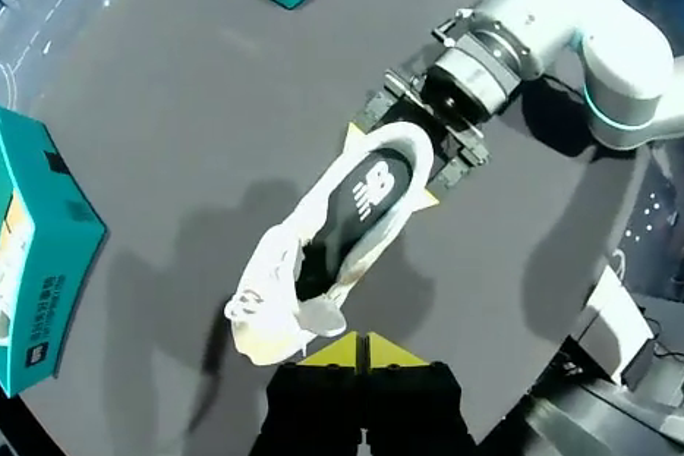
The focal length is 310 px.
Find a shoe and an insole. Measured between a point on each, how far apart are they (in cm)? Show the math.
Shoe: at (366, 214), depth: about 31.7 cm
Insole: at (374, 186), depth: about 31.7 cm
Gap in the image plane: about 2.9 cm
Depth gap = 31.7 - 31.7 = 0.0 cm
Distance = sqrt(gap in the image plane^2 + depth gap^2) = sqrt(2.9^2 + 0.0^2) = 2.9 cm
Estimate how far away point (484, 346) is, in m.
0.37
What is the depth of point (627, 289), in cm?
72.8
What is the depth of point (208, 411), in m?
0.32
